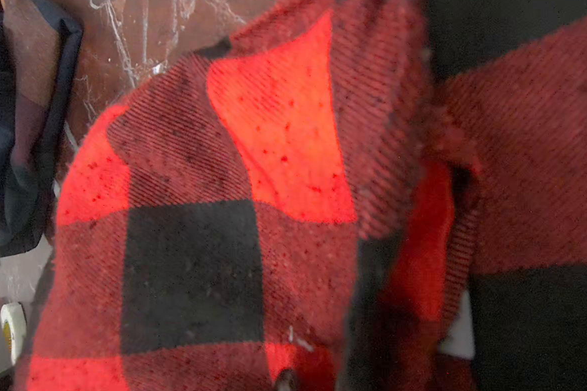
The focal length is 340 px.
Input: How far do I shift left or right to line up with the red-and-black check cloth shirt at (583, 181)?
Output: Maybe 5.3cm to the right.
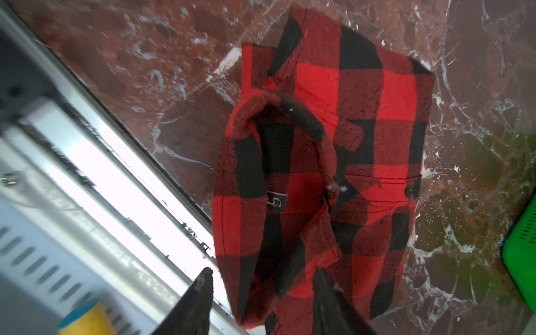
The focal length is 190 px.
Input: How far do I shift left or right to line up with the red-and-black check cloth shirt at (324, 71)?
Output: Maybe 5.4cm to the right.
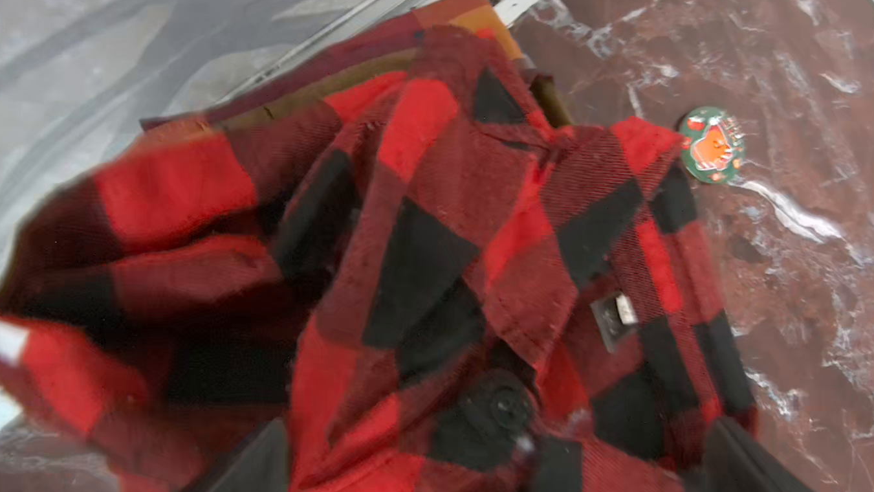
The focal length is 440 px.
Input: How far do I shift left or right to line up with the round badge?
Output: Maybe 14.7cm to the right.
